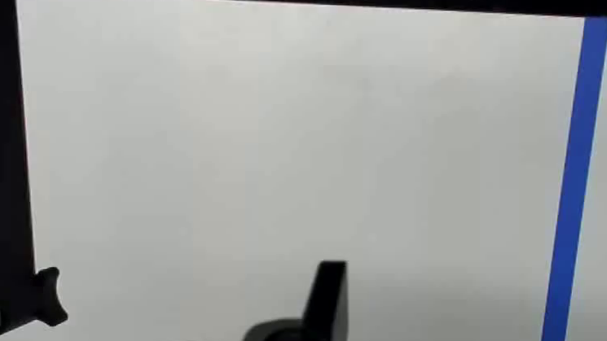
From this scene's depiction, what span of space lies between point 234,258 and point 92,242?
18.2cm

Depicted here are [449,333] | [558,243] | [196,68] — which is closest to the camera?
[558,243]

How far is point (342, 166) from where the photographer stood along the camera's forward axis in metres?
0.641

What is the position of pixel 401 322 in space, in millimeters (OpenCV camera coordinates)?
(106, 166, 633)

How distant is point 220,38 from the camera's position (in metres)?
0.675

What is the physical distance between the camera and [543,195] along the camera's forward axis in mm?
573

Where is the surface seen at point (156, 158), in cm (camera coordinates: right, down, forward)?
(-16.4, -1.2, 71.6)

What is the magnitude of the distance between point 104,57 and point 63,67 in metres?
0.056

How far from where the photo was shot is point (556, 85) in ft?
1.841

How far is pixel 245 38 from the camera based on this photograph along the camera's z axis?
0.665m

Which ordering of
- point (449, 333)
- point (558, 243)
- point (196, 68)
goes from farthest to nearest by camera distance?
point (196, 68) > point (449, 333) > point (558, 243)

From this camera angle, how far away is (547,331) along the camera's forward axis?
1.904 feet

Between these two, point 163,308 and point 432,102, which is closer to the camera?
point 432,102

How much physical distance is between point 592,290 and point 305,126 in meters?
0.344

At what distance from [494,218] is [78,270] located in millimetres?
502

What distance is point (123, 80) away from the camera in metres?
0.720

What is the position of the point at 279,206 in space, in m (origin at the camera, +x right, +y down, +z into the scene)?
(-0.025, 0.040, 0.670)

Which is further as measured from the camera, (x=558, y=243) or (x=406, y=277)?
(x=406, y=277)

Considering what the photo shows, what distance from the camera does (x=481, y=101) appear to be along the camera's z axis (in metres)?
0.586

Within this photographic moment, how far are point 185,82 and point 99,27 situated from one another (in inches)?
4.60

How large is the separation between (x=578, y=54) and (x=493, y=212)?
0.174 meters

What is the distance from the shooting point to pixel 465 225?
0.602m

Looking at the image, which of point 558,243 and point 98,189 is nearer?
point 558,243
